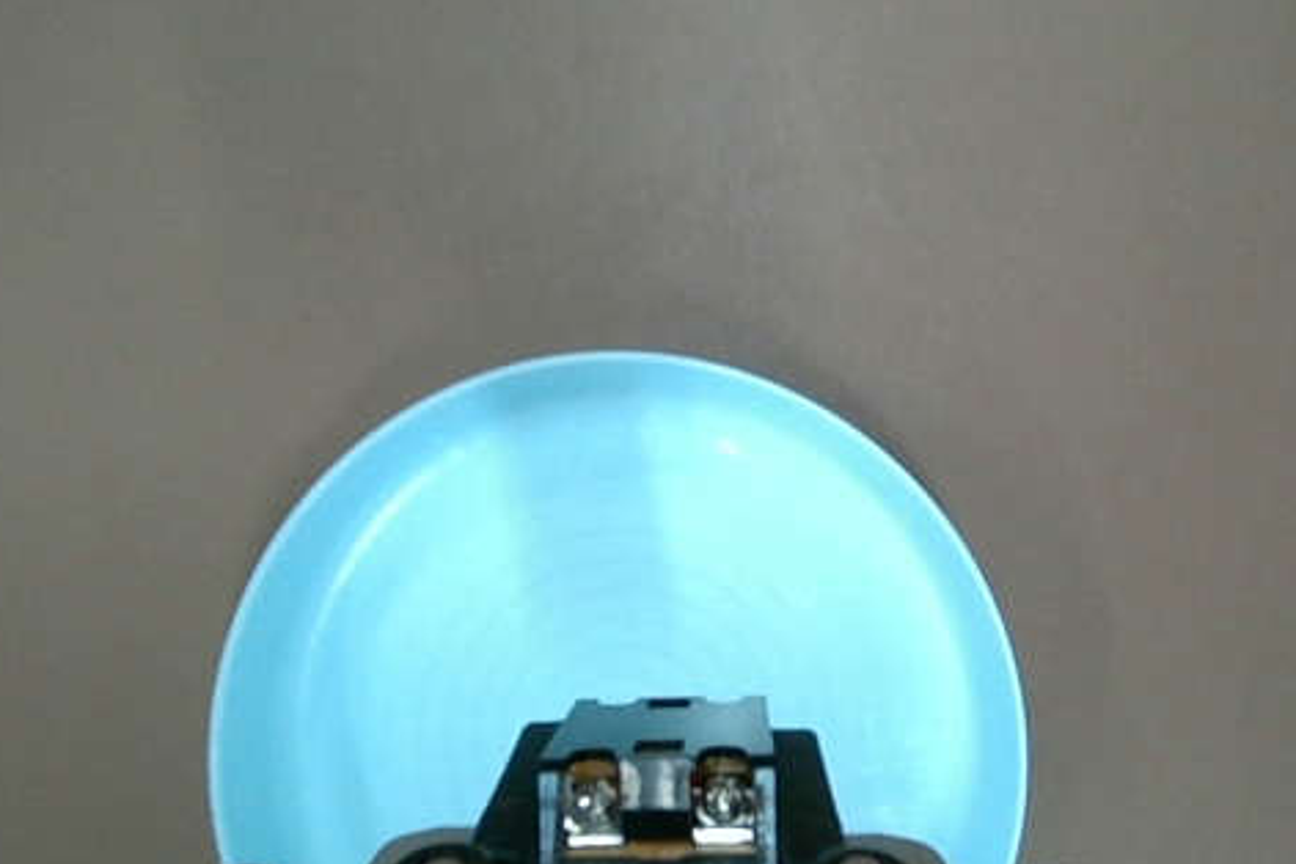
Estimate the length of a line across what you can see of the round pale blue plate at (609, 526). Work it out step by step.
Real span ≈ 17.4 cm
Edges: (232, 627), (1002, 627)
Span in the image = 1002 - 232 = 770 px
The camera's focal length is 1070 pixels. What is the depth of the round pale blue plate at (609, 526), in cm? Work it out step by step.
Distance = focal length * real span / span in the image = 1070 * 17.4 / 770 = 24.2 cm
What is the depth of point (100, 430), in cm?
26.0
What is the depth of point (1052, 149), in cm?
26.3
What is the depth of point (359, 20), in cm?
26.2
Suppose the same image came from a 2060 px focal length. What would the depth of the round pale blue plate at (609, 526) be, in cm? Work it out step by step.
Distance = focal length * real span / span in the image = 2060 * 17.4 / 770 = 46.6 cm
